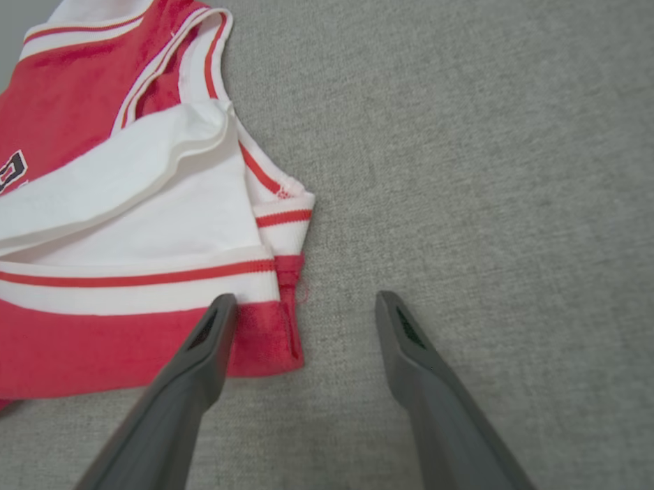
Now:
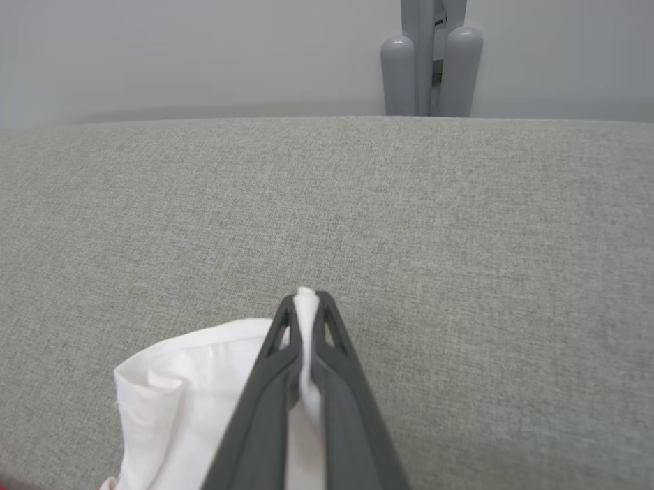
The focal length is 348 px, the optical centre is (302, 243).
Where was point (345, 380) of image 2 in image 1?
on the gripper
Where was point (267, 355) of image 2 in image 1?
on the gripper
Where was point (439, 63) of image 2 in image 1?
out of view
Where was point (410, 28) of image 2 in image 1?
out of view
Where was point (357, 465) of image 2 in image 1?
on the gripper
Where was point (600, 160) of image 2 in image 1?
out of view
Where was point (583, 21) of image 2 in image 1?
out of view
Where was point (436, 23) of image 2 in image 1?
out of view
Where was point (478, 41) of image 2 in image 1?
out of view
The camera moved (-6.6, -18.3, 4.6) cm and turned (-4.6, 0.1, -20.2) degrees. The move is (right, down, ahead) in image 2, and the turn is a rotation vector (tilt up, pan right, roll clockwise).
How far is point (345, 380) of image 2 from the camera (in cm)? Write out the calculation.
In image 1: it moves with the camera, so can't triangulate
Depth ≈ 7.0 cm
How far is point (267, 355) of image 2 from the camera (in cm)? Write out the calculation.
In image 1: it moves with the camera, so can't triangulate
Depth ≈ 7.7 cm
